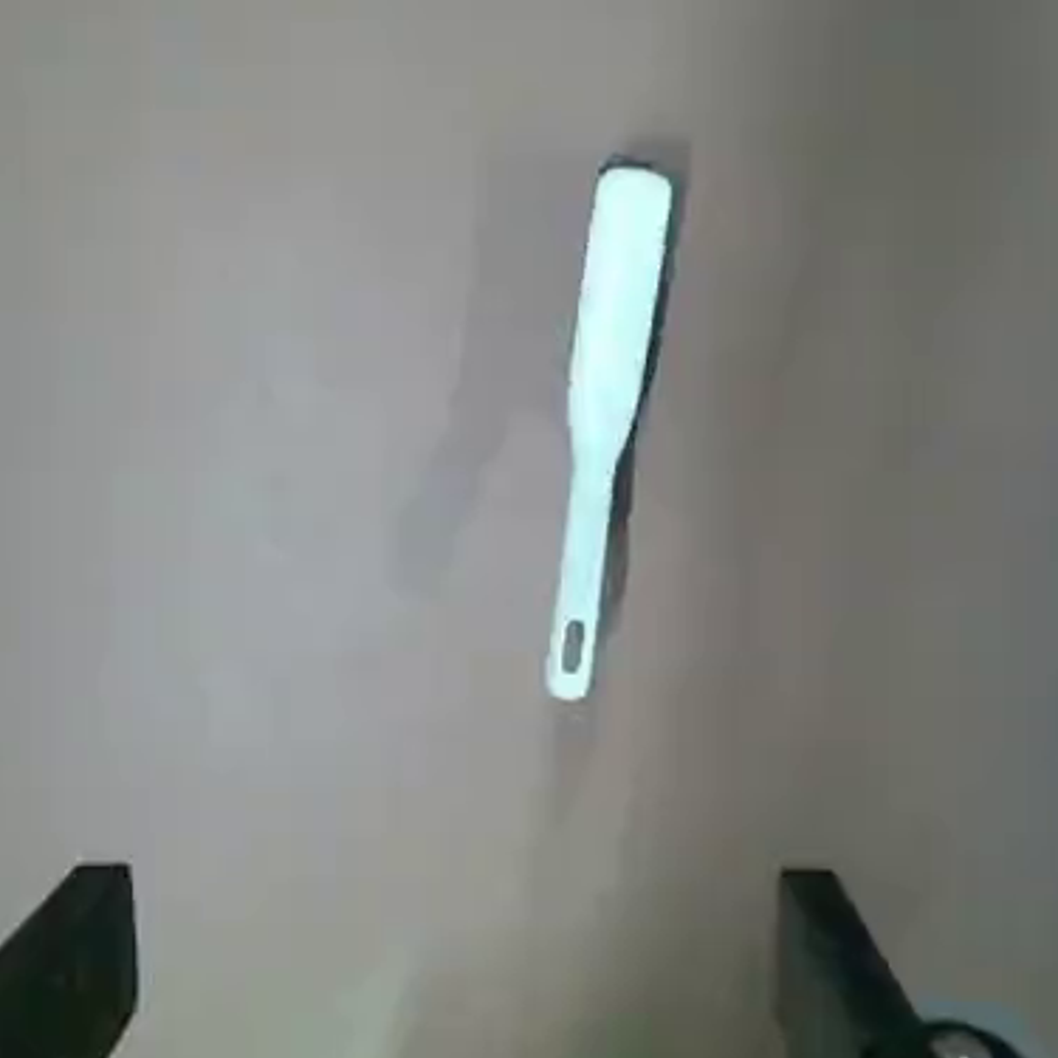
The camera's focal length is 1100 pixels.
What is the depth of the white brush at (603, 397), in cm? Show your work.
True size ~ 27.6 cm
Opposite edges: (558, 698), (639, 168)
Size in the image = sqrt((639 - 558)**2 + (698 - 168)**2) = 536 px
Depth = focal length * true size / size in the image = 1100 * 27.6 / 536 = 56.6 cm
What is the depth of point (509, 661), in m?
0.662
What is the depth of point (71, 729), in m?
0.676
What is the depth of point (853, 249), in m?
0.605
